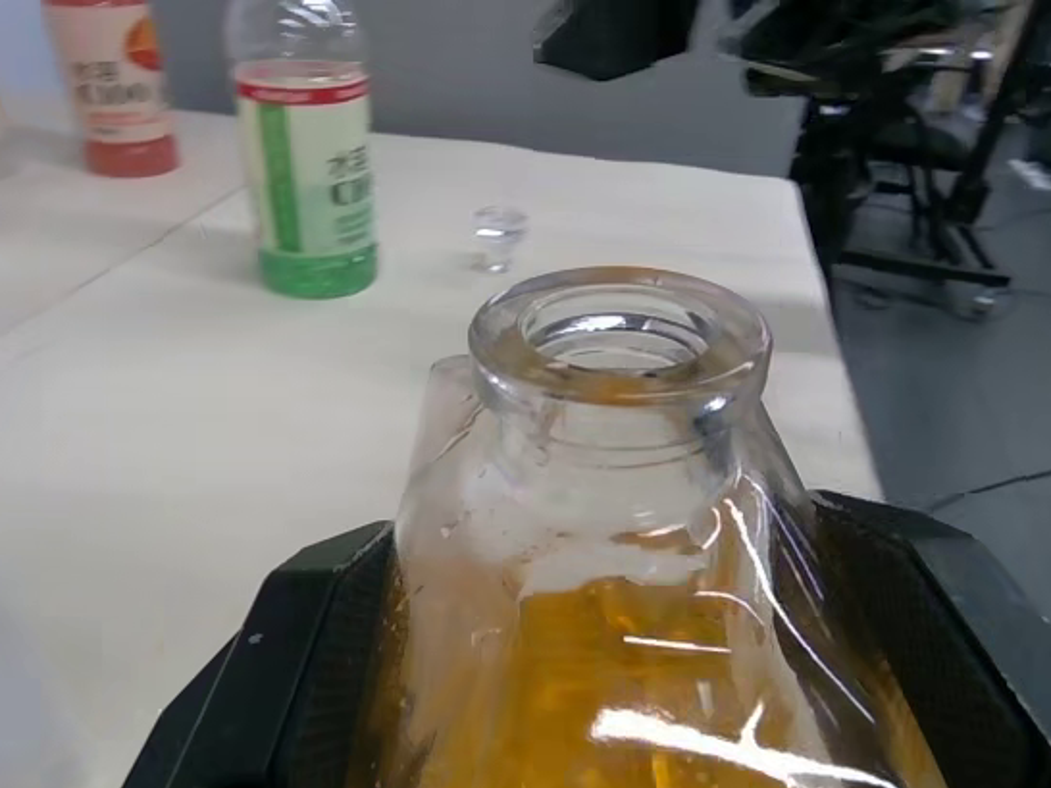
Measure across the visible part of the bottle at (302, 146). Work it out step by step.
Actual size ≈ 5.9 cm
Endpoints: (243, 153), (366, 140)
Size in the image = √((366 − 243)² + (153 − 140)²) = 124 px
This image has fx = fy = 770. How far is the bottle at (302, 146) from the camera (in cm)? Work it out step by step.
Distance from the camera = focal length × actual size ÷ size in the image = 770 × 5.9 ÷ 124 = 36.6 cm
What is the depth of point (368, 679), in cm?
7.7
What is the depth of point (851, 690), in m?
0.075
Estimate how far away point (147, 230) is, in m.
0.456
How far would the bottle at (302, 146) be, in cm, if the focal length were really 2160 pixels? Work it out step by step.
Distance from the camera = focal length × actual size ÷ size in the image = 2160 × 5.9 ÷ 124 = 102.8 cm
